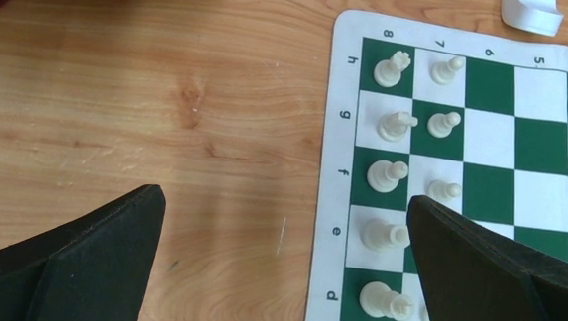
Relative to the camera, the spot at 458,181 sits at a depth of 27 centimeters.
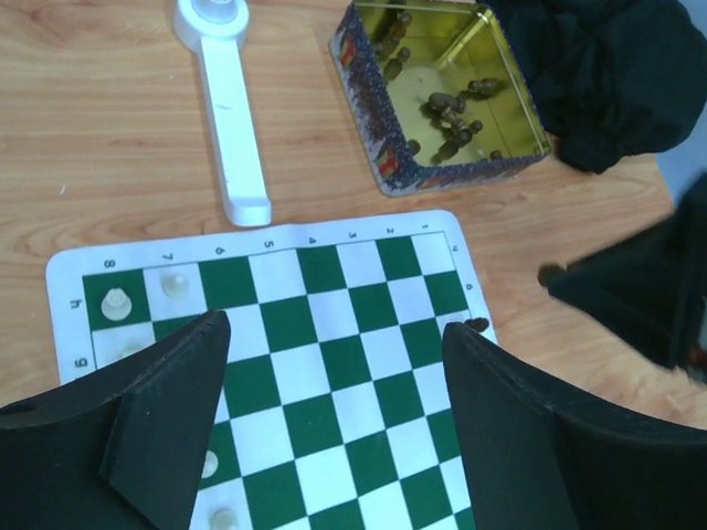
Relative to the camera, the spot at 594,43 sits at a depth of 50 centimeters.
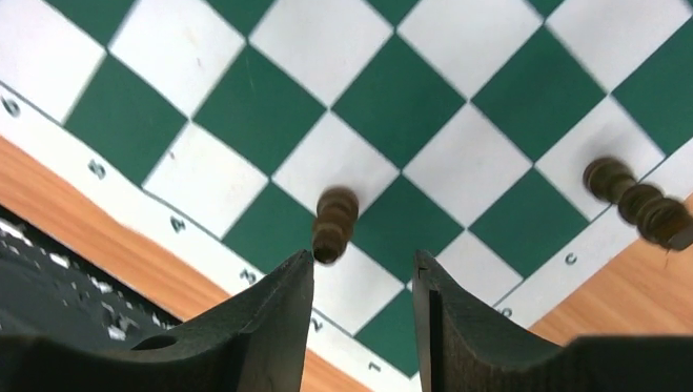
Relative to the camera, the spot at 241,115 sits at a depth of 17 centimeters.
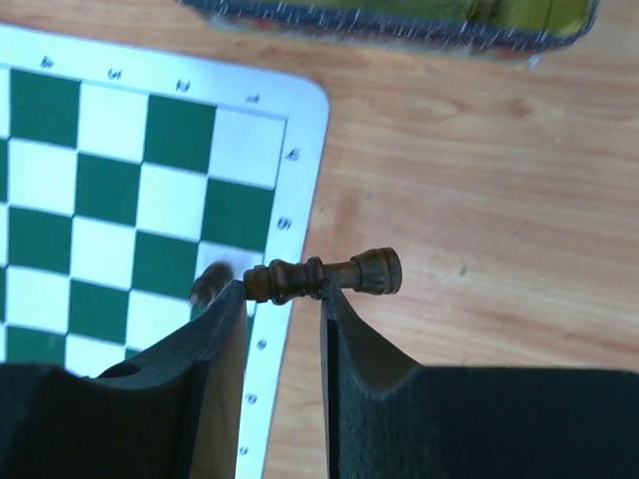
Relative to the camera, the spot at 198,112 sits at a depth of 22 centimeters.
